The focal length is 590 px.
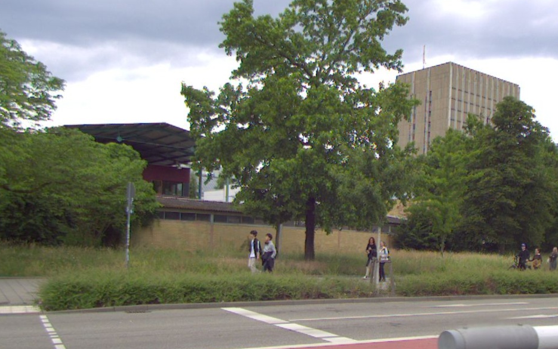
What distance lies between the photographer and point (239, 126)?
28560 millimetres

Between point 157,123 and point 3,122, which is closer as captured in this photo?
point 3,122

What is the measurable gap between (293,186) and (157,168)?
3583 cm

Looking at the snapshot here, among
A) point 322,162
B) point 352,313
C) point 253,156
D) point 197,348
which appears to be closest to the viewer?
point 197,348

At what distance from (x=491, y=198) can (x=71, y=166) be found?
86.8ft

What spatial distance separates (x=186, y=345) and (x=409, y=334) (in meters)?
3.98

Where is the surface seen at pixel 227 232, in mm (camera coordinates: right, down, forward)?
(-3265, 3592, 37652)

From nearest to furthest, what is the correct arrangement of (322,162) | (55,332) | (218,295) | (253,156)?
1. (55,332)
2. (218,295)
3. (322,162)
4. (253,156)

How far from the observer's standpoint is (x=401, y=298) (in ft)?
57.2

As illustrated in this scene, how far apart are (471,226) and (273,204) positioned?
2029 centimetres

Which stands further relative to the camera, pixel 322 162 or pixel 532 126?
pixel 532 126

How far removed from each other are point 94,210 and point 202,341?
1946cm

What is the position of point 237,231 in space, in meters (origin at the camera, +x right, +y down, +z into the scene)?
(-2.60, 3.56, 38.18)

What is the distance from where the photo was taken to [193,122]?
28.1m

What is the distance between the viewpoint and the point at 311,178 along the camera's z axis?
24345 millimetres

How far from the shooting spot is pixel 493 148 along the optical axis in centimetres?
3877

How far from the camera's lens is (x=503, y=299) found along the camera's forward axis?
17614 mm

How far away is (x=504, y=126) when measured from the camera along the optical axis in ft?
129

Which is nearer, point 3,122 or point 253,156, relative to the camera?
point 3,122

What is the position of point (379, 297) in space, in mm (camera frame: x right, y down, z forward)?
(3079, 3580, 17489)

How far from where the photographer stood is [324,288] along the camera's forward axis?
56.2ft

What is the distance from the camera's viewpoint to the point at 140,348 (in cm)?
863

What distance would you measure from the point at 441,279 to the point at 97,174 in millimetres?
12766
